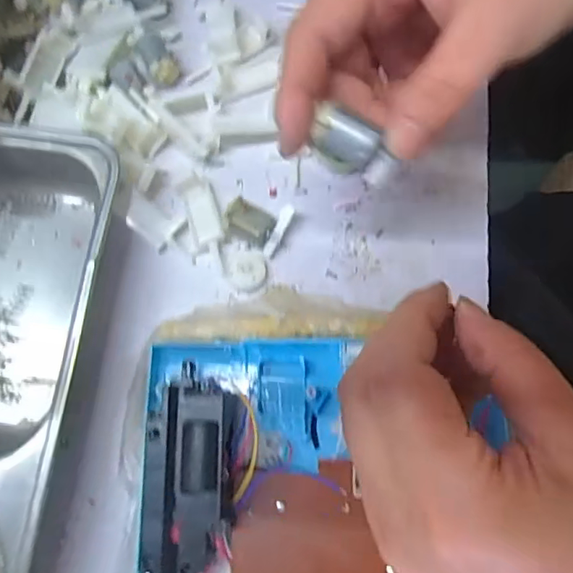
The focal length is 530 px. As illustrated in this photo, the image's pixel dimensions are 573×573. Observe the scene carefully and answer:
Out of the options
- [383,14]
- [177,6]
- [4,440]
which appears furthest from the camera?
[177,6]

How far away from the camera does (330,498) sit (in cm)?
23.7

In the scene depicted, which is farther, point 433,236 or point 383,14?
point 433,236

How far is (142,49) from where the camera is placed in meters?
0.321

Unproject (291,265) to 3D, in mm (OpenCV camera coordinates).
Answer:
(3, -12, 300)

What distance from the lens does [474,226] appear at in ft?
0.980

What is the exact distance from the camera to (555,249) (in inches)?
14.45

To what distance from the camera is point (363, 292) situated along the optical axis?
0.294 meters

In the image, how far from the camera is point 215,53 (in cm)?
31.8

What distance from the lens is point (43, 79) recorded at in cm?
30.5

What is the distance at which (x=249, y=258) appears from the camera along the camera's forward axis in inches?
11.83

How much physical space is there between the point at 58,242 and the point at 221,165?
0.105 m

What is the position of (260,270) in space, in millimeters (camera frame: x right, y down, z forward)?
(-15, -9, 295)

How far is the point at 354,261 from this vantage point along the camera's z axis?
0.981 ft

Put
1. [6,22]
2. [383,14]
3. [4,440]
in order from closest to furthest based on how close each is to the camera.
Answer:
[383,14] → [4,440] → [6,22]

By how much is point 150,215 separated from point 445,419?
20.6 cm

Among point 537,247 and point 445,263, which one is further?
point 537,247

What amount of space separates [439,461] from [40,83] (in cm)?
29.3

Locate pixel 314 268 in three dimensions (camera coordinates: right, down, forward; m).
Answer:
(0.016, -0.010, 0.299)

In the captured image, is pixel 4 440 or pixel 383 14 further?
pixel 4 440

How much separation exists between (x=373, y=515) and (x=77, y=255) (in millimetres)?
226

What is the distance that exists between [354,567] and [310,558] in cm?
1.9

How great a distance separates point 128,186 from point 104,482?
6.22 inches
